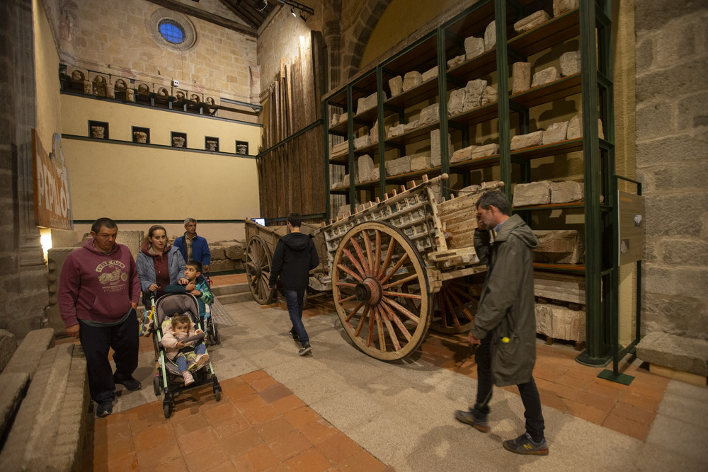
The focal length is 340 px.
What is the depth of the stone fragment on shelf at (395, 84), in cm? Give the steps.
Opposite edges: (395, 76), (395, 96)
True span ≈ 33.0 cm
Span in pixels = 96 − 76 = 20 px
Depth = focal length × true span ÷ span in pixels = 340 × 33.0 ÷ 20 = 561.0 cm
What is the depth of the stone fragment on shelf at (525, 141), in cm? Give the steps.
Opposite edges: (510, 143), (542, 137)
True span ≈ 37.4 cm
Span in pixels = √((542 − 510)² + (143 − 137)²) = 33 px
Depth = focal length × true span ÷ span in pixels = 340 × 37.4 ÷ 33 = 385.3 cm
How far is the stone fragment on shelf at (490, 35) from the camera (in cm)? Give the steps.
Opposite edges: (490, 22), (490, 49)
True span ≈ 33.8 cm
Span in pixels = 49 − 22 = 27 px
Depth = focal length × true span ÷ span in pixels = 340 × 33.8 ÷ 27 = 425.6 cm
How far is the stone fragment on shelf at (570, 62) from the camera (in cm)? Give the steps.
Opposite edges: (570, 51), (570, 75)
True span ≈ 25.3 cm
Span in pixels = 75 − 51 = 24 px
Depth = focal length × true span ÷ span in pixels = 340 × 25.3 ÷ 24 = 358.4 cm
